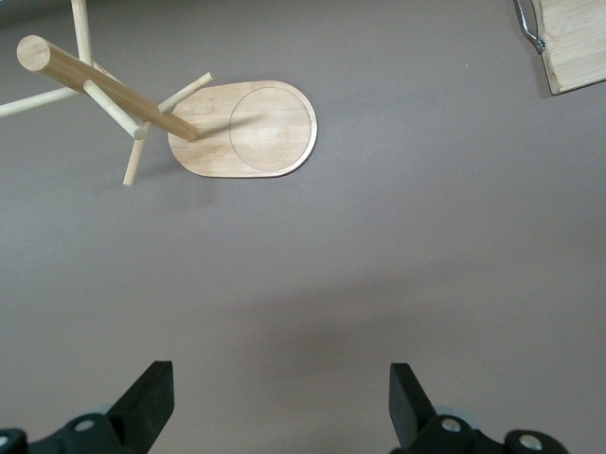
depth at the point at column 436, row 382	21.4 inches
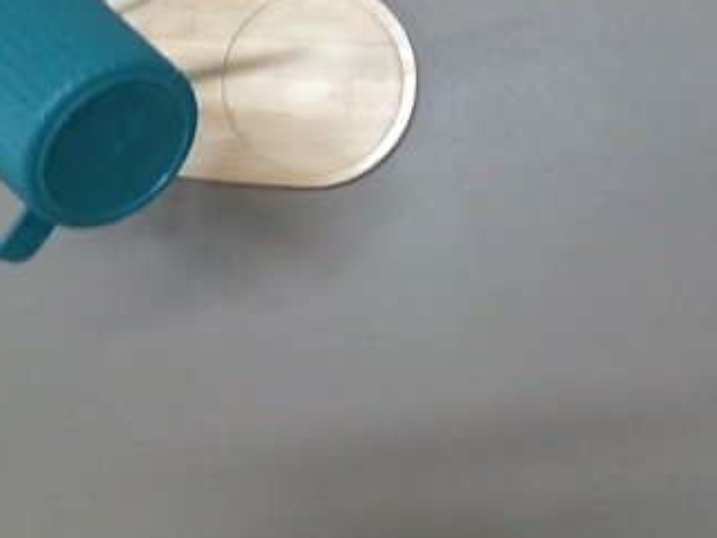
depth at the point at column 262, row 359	22.8 inches
